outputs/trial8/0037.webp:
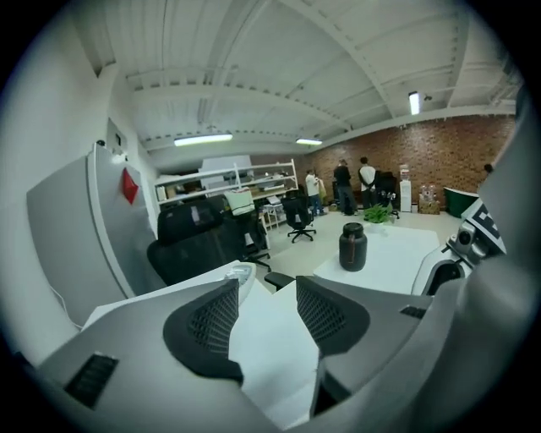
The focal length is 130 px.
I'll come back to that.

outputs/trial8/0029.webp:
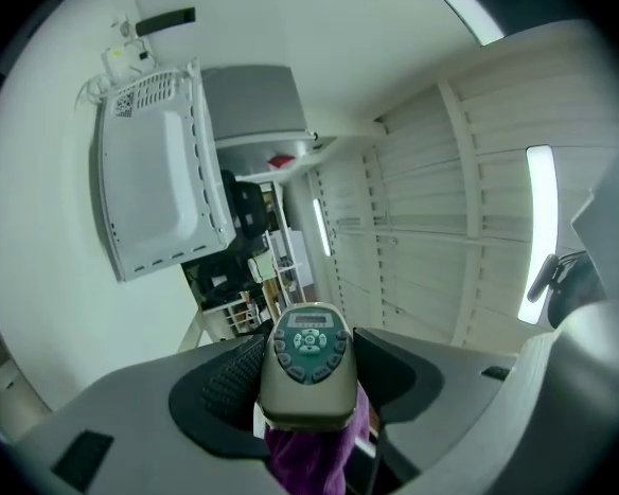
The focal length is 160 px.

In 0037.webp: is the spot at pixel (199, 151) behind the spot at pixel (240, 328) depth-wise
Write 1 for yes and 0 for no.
1

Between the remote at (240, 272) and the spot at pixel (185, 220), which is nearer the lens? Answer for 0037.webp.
The remote at (240, 272)

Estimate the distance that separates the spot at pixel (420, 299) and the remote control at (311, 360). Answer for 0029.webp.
2.58 m

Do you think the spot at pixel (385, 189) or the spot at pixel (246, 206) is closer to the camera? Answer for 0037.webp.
The spot at pixel (246, 206)

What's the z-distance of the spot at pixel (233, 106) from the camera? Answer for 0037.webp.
1.98 m

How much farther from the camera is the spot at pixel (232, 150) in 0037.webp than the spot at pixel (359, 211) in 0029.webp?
0.94 m

